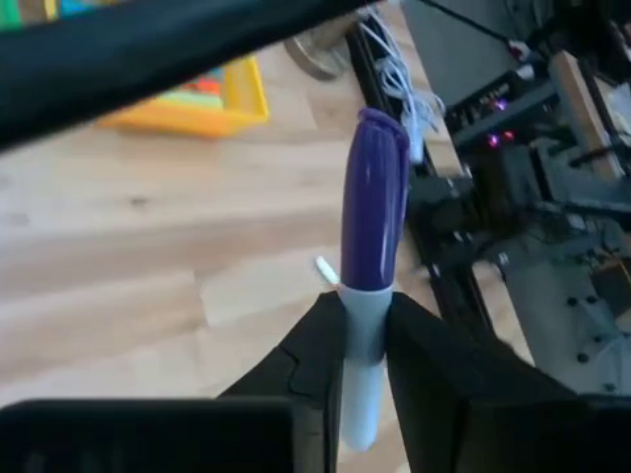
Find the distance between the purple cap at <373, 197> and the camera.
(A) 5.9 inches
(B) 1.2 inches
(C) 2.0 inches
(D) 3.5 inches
D

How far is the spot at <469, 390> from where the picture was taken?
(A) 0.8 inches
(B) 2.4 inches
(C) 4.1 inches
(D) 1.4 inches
B

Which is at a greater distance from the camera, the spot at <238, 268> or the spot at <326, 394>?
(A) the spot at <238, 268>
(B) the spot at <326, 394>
A

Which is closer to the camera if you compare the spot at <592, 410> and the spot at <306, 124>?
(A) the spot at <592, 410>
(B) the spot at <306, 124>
A

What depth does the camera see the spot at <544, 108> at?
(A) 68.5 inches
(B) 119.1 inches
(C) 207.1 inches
A

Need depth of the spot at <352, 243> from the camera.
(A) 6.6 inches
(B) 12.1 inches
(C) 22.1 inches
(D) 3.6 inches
D

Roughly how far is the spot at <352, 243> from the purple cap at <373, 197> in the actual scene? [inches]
0.4 inches

